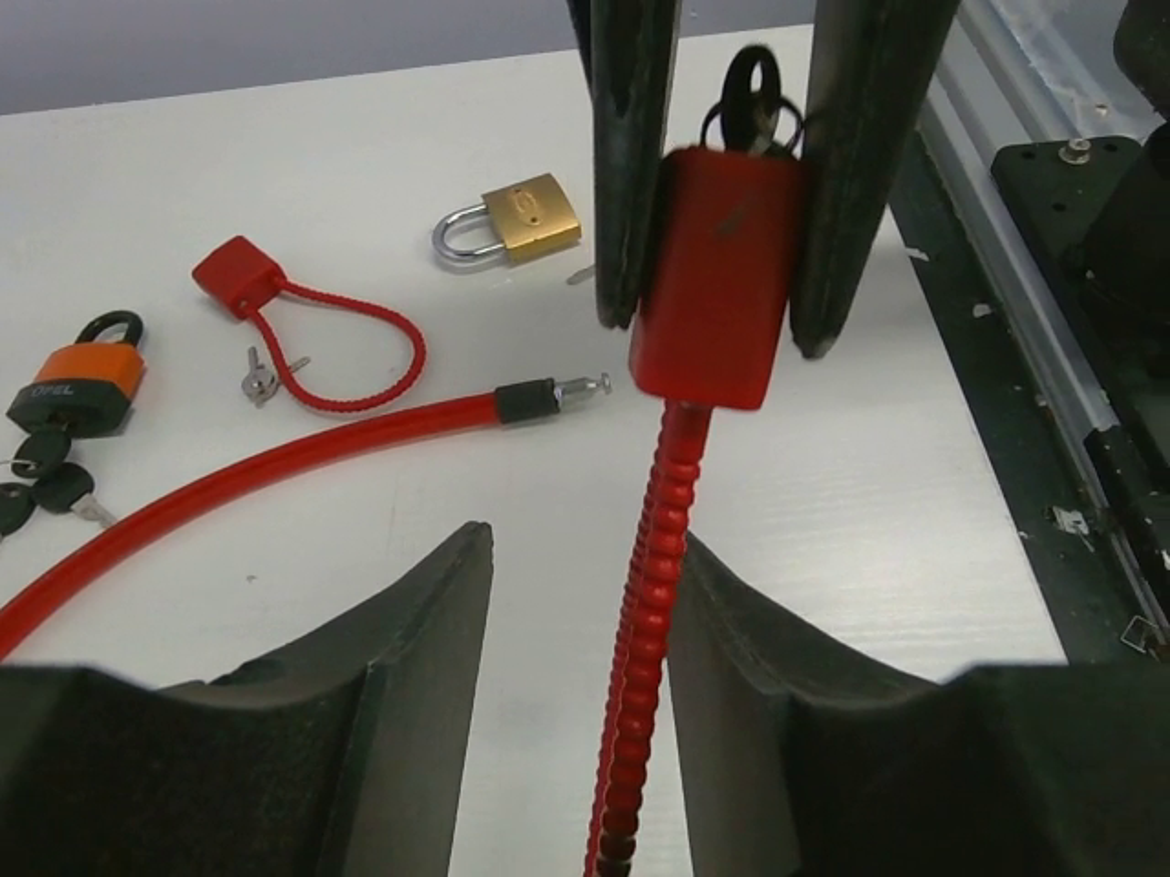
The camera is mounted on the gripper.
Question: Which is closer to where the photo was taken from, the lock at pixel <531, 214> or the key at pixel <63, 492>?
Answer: The key.

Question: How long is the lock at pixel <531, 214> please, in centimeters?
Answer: 7.3 centimeters.

